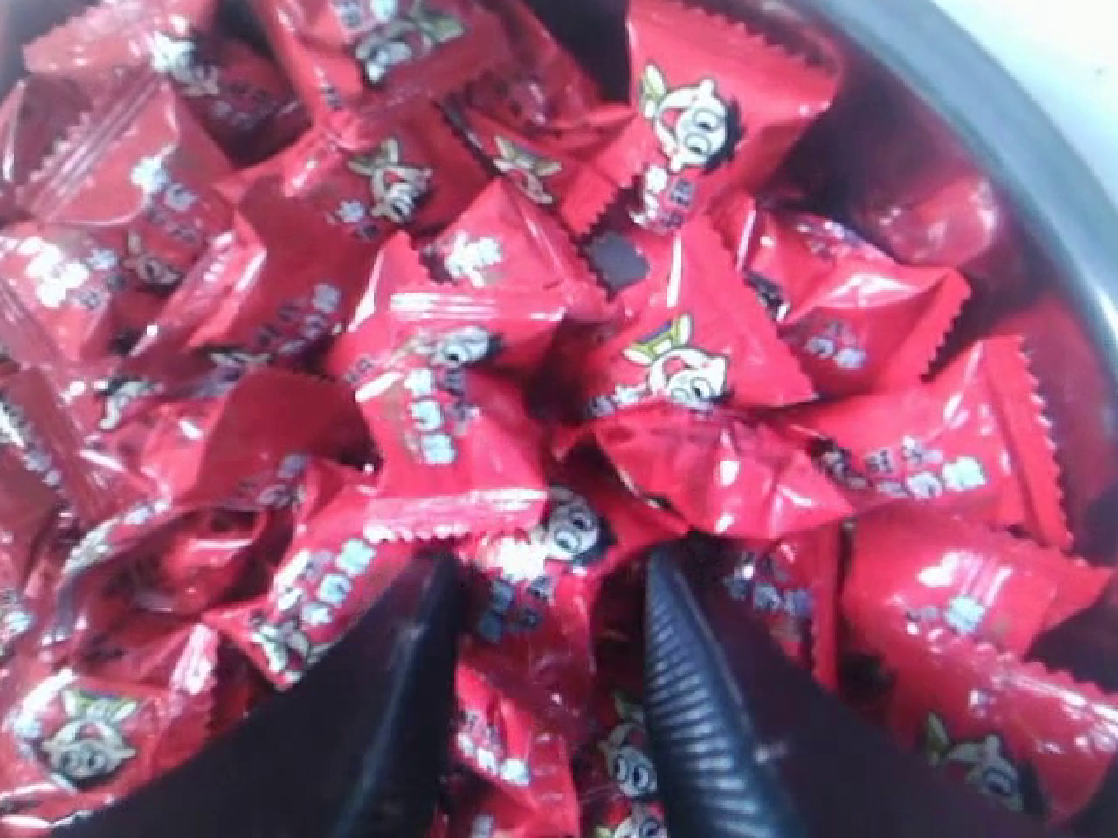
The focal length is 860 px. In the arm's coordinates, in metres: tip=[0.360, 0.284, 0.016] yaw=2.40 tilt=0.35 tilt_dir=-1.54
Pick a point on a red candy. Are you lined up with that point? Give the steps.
Red candy: at (863, 318)
Spot straight below the gripper: (551, 611)
Gap right in the picture ≈ 0.041 m
Gap up in the picture ≈ 0.041 m
Picture right, in the arm's axes = (cos(yaw), sin(yaw)) = (cos(2.40), sin(2.40)) = (-0.737, 0.675)
Picture up, in the arm's axes = (-sin(yaw), cos(yaw)) = (-0.675, -0.737)
Move = gap right * picture right + gap up * picture up = 0.041 * (-0.737, 0.675) + 0.041 * (-0.675, -0.737) = (-0.058, -0.003) m
Target = tip + move = (0.360, 0.284) + (-0.058, -0.003) = (0.302, 0.281) m
Distance to move = sqrt((-0.058)^2 + (-0.003)^2) = 0.058 m
Lined up (within 0.02 m)? 0.058 >= 0.02, so no
